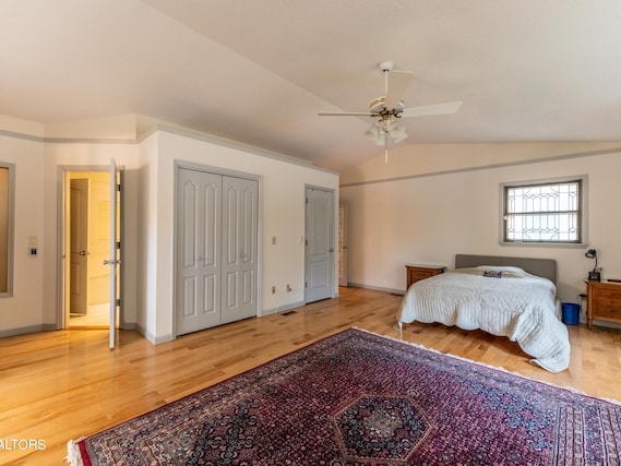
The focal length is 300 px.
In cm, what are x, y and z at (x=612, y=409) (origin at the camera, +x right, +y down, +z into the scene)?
(223, 131, 232)

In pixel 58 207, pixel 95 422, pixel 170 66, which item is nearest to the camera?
pixel 95 422

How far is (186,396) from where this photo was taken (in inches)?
91.6

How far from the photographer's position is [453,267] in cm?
586

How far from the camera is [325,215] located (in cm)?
581

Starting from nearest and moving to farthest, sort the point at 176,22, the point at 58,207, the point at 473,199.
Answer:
1. the point at 176,22
2. the point at 58,207
3. the point at 473,199

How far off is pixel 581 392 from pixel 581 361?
846 millimetres

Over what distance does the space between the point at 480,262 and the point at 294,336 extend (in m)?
3.77

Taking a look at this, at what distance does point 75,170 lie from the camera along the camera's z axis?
3787mm

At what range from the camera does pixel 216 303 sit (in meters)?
4.02

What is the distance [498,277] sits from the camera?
4.49 metres

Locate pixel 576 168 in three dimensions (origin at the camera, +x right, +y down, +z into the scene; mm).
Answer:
(3977, -966, 4685)

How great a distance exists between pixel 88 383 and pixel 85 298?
8.74 feet

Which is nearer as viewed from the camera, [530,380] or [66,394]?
[66,394]

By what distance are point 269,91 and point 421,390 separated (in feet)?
11.8

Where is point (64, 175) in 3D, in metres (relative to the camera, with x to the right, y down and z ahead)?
(-3.23, -0.76, 3.78)

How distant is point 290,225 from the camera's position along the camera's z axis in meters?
5.06

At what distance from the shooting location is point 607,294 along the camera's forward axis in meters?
4.12

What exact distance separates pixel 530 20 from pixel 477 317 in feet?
9.83

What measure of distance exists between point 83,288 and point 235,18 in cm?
459

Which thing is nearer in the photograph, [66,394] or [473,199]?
[66,394]

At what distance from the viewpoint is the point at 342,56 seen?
2.64 metres

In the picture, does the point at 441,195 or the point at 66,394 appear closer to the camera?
the point at 66,394
